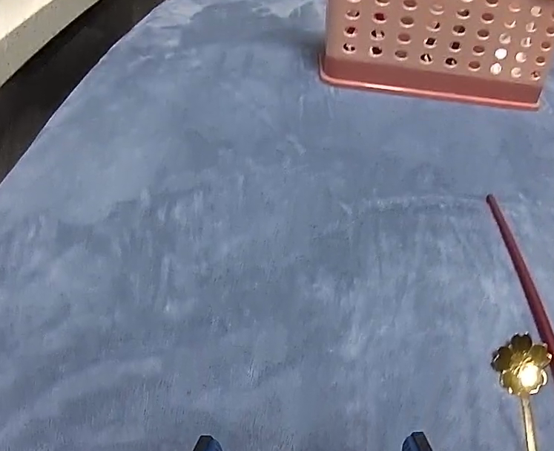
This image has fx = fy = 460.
Seen from the camera, of the spot at pixel [419, 356] and the spot at pixel [225, 160] the further one is the spot at pixel [225, 160].
From the lens, the spot at pixel [329, 390] is about 18 centimeters away.
The spot at pixel [136, 392] appears at a camera distance of 18 centimeters.
Measured from the camera, the spot at pixel [274, 30] is 42 centimeters away.
Judging by eye, the spot at pixel [515, 267] is 22 centimeters from the camera.
The z-distance from the camera to the spot at pixel [3, 382] is 18 centimeters.
